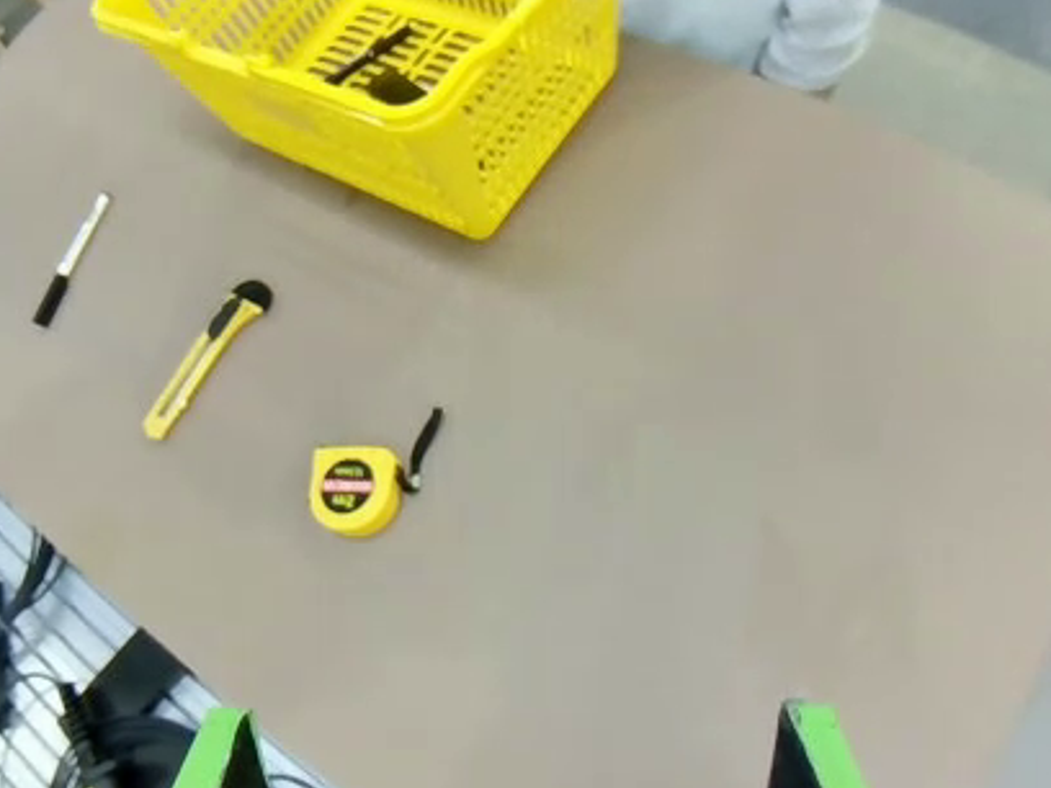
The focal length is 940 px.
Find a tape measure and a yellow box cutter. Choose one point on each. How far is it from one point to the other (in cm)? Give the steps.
Tape measure: pixel (359, 482), depth ≈ 60.4 cm
Yellow box cutter: pixel (248, 302), depth ≈ 69.5 cm
Offset in the image plane ≈ 16.9 cm
Depth offset = 69.5 - 60.4 = 9.1 cm
Distance = √(offset in the image plane² + depth offset²) = √(16.9² + 9.1²) = 19.2 cm
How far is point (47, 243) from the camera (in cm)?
79.1
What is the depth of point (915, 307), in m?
0.58
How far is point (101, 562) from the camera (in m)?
0.65
